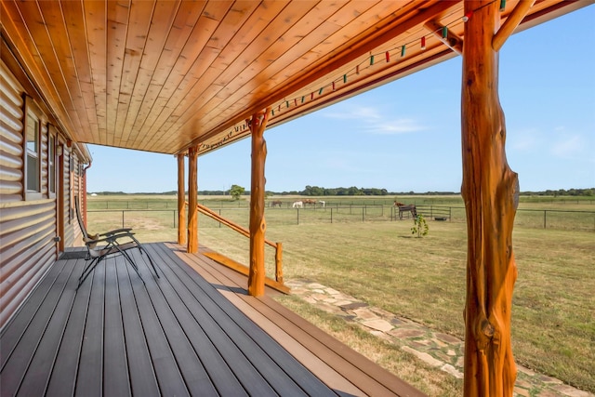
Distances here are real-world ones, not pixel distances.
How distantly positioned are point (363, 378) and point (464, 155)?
52.2 inches

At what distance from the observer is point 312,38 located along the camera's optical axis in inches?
77.3

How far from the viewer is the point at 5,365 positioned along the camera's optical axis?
199cm

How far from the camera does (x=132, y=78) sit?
271 cm

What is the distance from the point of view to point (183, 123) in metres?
4.34

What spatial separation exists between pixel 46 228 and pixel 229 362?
3561 millimetres

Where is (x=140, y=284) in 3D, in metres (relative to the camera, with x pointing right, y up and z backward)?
(-1.79, -0.98, -3.92)

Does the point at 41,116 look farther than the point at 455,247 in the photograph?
No

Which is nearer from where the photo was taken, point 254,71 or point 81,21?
point 81,21

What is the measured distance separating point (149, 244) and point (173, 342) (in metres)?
5.03

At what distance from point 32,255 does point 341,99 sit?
11.4ft

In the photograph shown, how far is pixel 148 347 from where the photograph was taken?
2.29 metres

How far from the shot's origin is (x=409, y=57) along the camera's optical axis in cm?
218

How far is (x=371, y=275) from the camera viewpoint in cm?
568

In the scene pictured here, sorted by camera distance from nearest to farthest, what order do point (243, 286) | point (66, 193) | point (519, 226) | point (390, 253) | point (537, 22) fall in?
1. point (537, 22)
2. point (243, 286)
3. point (66, 193)
4. point (390, 253)
5. point (519, 226)

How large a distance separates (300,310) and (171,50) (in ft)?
9.80

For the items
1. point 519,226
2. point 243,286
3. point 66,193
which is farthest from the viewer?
point 519,226

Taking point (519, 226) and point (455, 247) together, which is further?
point (519, 226)

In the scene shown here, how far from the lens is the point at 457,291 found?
4.75 meters

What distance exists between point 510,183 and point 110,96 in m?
3.40

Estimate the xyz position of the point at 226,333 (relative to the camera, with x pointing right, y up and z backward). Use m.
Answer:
(-0.53, -1.01, -2.56)

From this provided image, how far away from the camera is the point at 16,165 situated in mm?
2854

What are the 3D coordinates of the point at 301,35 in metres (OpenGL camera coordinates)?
(0.02, 0.91, -1.92)
